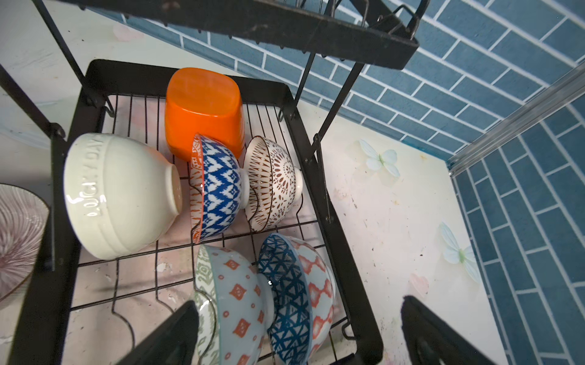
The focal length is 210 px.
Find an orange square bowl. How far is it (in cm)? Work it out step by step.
Position in the image: (204, 99)
Edges: (165, 115), (241, 111)
Size in the image = √((241 - 165)² + (115 - 111)²) = 76 px
Real size ≈ 9.0 cm
Distance from the camera = focal length × real size / size in the image = 210 × 9.0 / 76 = 24.9 cm
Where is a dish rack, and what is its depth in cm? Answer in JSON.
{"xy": [116, 89], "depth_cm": 30.3}
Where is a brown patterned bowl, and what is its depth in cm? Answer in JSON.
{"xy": [275, 176], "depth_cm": 21.7}
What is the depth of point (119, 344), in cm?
20.3
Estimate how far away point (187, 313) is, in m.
0.083
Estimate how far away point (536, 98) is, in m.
0.430
